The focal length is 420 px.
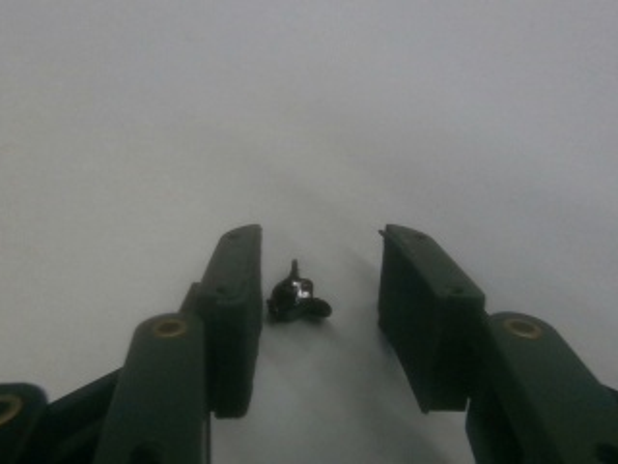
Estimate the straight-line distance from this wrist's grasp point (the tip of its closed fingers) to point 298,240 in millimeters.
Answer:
15

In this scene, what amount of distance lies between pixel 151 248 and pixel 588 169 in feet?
0.47

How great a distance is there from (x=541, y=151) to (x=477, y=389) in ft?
0.34

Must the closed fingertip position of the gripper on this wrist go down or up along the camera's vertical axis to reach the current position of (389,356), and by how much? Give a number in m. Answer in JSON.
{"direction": "down", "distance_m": 0.026}

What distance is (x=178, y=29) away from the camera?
0.556 feet

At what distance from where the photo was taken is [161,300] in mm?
116

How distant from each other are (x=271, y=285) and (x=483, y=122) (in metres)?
0.10

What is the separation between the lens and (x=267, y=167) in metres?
0.14

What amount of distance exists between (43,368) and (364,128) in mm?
121

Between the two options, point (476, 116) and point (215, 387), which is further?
point (476, 116)

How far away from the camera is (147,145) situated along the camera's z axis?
14.1cm

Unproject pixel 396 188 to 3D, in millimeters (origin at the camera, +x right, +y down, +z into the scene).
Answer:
(28, -14, 136)

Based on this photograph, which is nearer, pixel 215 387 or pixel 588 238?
pixel 215 387

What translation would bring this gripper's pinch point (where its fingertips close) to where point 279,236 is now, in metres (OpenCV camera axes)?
(-0.011, -0.005, 0.013)

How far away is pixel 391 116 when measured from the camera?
15.0 centimetres

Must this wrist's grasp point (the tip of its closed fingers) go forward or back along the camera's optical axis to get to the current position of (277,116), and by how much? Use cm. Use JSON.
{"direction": "forward", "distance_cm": 3.6}

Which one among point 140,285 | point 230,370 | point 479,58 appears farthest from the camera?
point 479,58

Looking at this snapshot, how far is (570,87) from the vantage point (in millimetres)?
160

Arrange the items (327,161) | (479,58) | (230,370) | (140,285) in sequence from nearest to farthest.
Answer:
(230,370)
(140,285)
(327,161)
(479,58)

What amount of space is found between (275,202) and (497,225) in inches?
2.68

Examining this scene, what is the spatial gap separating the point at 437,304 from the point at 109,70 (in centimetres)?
15.1

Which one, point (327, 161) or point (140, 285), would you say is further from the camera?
point (327, 161)

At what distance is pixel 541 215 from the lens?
13.3 centimetres

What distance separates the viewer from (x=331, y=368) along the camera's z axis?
109 mm

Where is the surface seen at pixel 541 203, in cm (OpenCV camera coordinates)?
(7.2, -0.9, 13.5)

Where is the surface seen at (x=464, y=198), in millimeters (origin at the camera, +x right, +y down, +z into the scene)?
(49, -11, 135)

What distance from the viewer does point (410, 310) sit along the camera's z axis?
0.266ft
